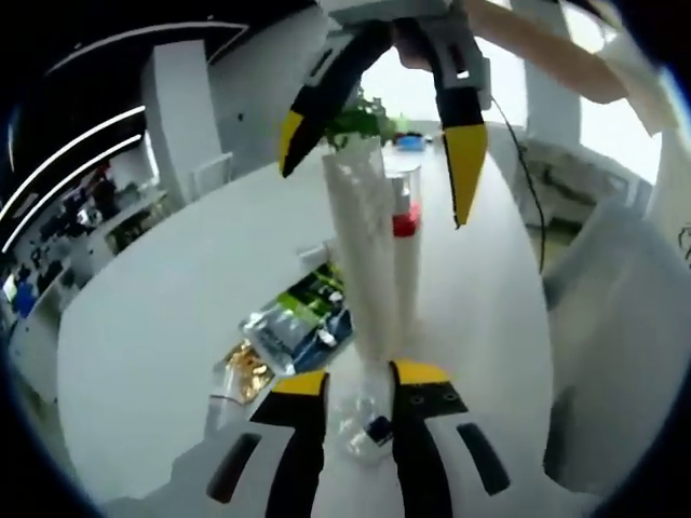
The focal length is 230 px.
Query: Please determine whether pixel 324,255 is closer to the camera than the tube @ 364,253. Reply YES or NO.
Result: NO
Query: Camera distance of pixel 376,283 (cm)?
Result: 13.2
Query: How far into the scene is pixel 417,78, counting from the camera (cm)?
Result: 167.9
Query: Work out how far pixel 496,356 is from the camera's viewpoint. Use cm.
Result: 18.4
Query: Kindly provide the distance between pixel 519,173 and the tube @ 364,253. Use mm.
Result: 2322
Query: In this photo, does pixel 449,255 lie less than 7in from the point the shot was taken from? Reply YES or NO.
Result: NO
